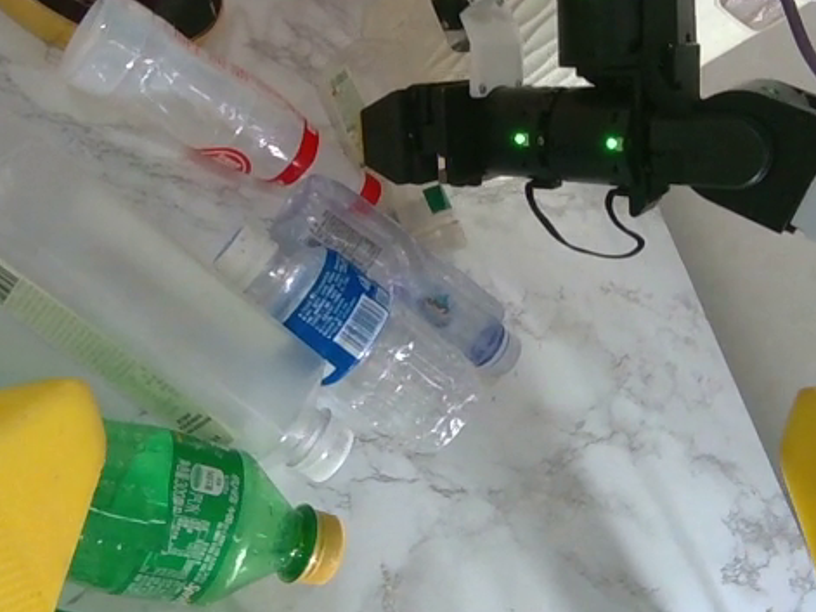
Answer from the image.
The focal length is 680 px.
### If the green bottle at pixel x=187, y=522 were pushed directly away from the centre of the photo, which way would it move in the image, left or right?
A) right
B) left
B

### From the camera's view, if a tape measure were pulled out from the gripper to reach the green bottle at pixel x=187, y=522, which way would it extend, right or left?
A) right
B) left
B

